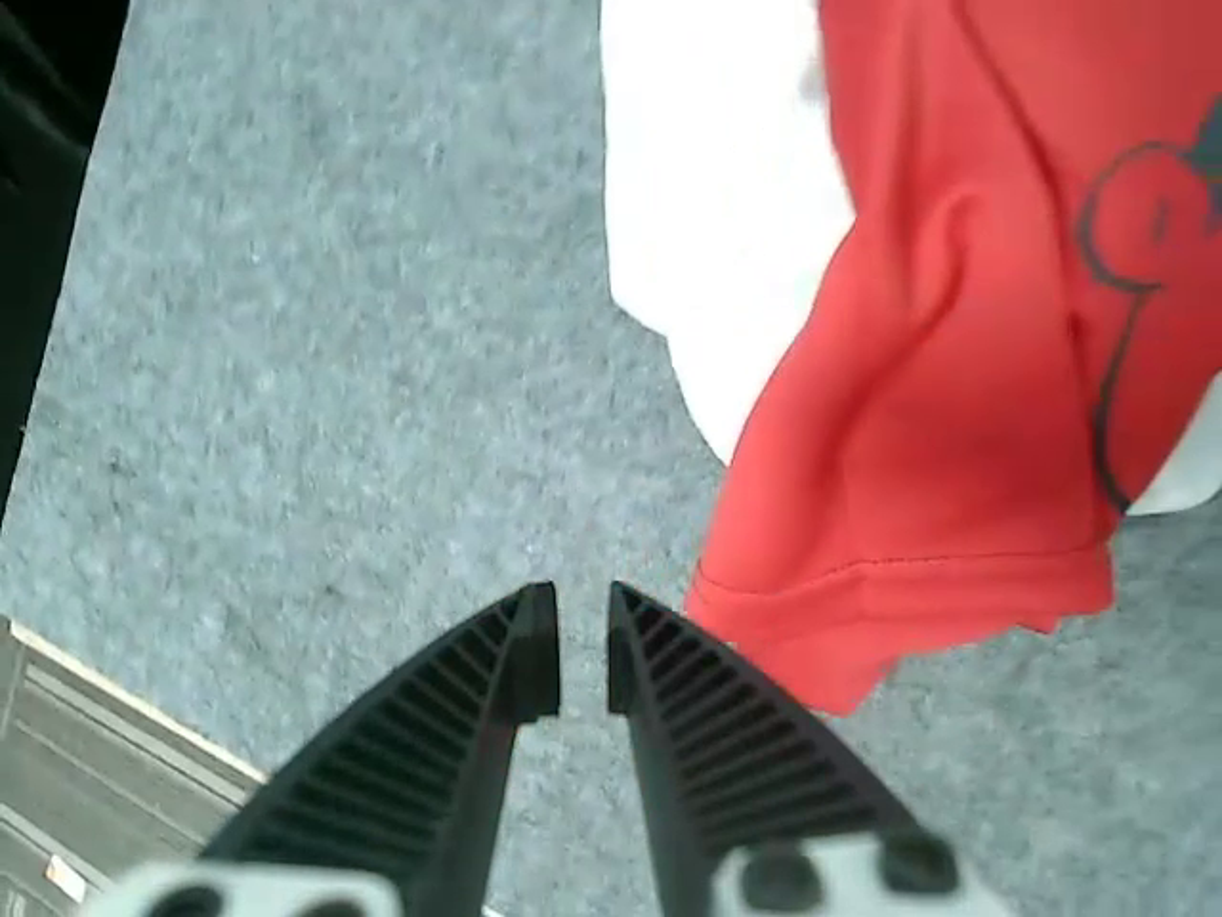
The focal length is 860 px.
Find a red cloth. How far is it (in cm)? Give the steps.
Location: (999, 367)
Endpoints: (814, 311), (1200, 397)
Size in the image = √((1200 - 814)² + (397 - 311)²) = 395 px
Physical size ≈ 7.9 cm
Depth = focal length · physical size / size in the image = 860 · 7.9 / 395 = 17.2 cm
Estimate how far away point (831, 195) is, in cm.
19.2
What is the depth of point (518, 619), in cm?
12.2
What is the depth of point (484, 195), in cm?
28.6
